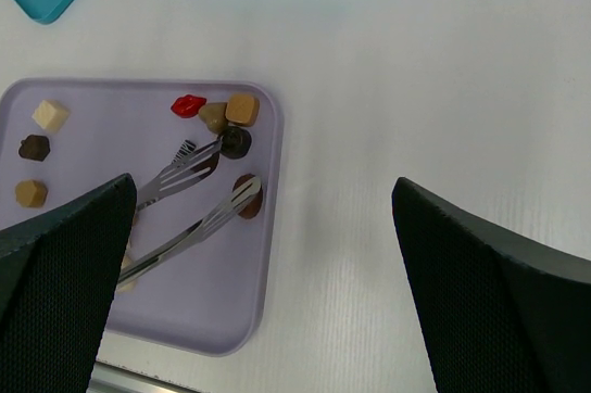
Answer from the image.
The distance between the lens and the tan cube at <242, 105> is 355 mm.
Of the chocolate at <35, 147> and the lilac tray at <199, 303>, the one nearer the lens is the lilac tray.
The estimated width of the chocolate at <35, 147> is 27 mm.
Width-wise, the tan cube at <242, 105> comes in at 27 mm.
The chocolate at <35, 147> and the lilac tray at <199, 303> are 219 mm apart.
